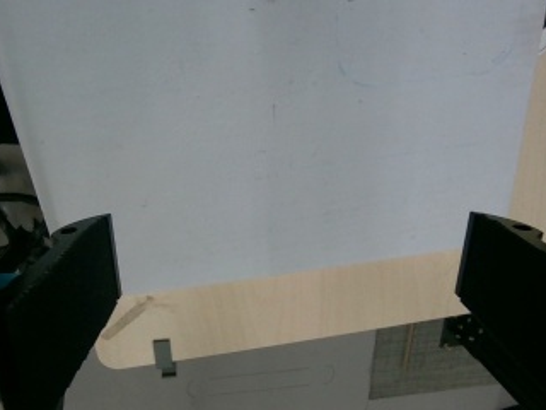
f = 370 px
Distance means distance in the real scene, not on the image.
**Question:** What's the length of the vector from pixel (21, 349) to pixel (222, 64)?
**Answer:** As the crow flies, pixel (21, 349) to pixel (222, 64) is 316 millimeters.

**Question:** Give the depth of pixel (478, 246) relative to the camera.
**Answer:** The range from the camera to pixel (478, 246) is 98 millimeters.

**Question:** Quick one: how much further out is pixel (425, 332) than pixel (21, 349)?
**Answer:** Along the optical axis, pixel (425, 332) is offset behind pixel (21, 349) by 1341 millimeters.

